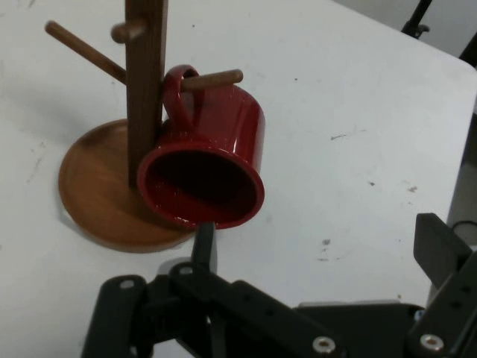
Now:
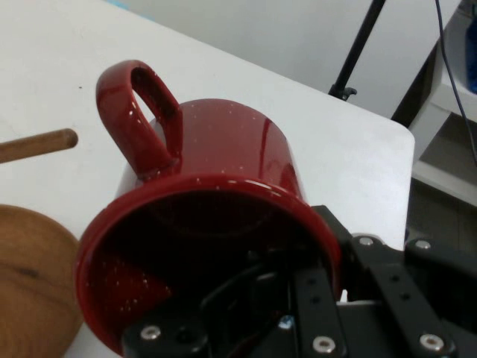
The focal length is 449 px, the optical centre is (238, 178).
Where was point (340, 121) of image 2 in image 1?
[411, 60]
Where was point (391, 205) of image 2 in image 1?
[450, 136]
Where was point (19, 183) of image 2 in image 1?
hidden
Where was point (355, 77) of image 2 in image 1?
[428, 13]
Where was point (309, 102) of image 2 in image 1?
[384, 41]
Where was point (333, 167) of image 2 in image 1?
[402, 101]
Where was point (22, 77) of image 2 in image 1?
hidden
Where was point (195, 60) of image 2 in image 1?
[284, 0]
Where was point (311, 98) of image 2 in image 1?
[387, 37]
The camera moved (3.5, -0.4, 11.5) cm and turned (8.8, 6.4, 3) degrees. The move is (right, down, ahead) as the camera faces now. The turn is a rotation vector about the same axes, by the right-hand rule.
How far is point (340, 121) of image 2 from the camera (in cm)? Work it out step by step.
In image 1: (411, 60)
Lens distortion: small
With the camera's turn undone = (411, 60) rotated by (-8.8, -6.4, -3) degrees = (347, 127)
Parallax in x = 347 - 340 = 7 px, too small to triangulate
Estimated depth ≈ 57.9 cm
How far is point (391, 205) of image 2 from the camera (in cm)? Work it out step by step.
In image 1: (450, 136)
Lens distortion: small
With the camera's turn undone = (450, 136) rotated by (-8.8, -6.4, -3) degrees = (390, 196)
Parallax in y = 196 - 205 = -9 px, too small to triangulate
Estimated depth ≈ 48.9 cm
